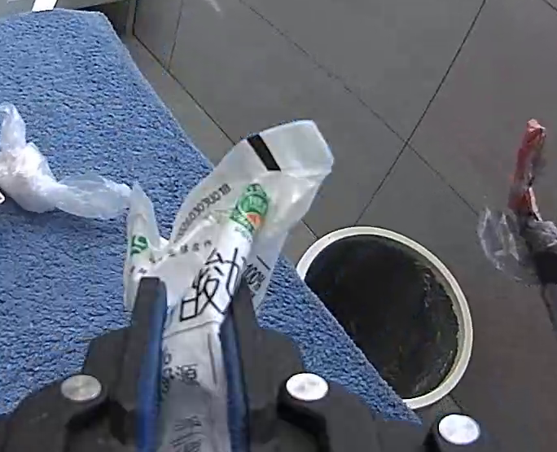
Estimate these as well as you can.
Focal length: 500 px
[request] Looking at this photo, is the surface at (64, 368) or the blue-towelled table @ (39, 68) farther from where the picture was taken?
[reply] The blue-towelled table @ (39, 68) is the farther one.
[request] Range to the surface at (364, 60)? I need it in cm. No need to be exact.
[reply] 74 centimetres.
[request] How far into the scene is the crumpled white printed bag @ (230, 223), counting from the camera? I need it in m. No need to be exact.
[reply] Close to 0.13 metres.
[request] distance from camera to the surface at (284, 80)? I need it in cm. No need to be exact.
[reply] I'd say 89 centimetres.
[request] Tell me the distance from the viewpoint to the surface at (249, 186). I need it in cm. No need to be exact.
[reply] About 14 centimetres.
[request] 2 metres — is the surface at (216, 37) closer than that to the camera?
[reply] yes
